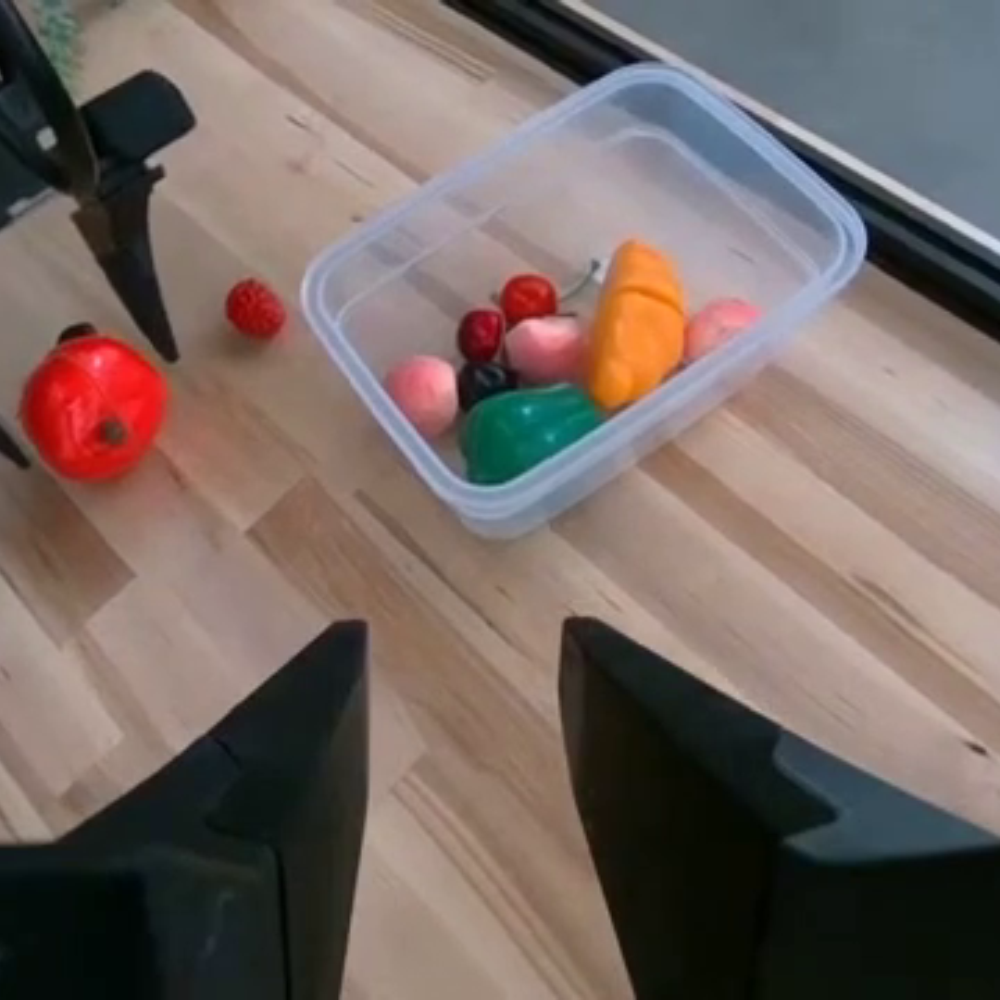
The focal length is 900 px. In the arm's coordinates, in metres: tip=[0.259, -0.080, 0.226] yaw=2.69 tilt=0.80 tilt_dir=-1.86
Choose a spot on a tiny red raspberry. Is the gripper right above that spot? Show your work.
Tiny red raspberry: at (254, 309)
Spot straight below the gripper: (532, 826)
Offset right in the picture: about -0.110 m
Offset up in the picture: about 0.219 m
Picture right, in the arm's axes = (cos(yaw), sin(yaw)) = (cos(2.69), sin(2.69)) = (-0.900, 0.436)
Picture up, in the arm's axes = (-sin(yaw), cos(yaw)) = (-0.436, -0.900)
Move = offset right * picture right + offset up * picture up = -0.110 * (-0.900, 0.436) + 0.219 * (-0.436, -0.900) = (0.004, -0.245) m
Goal = tip + move = (0.259, -0.080) + (0.004, -0.245) = (0.263, -0.325) m
Length of the move = sqrt(0.004^2 + (-0.245)^2) = 0.245 m
Lined up (within 0.02 m)? 0.245 >= 0.02, so no
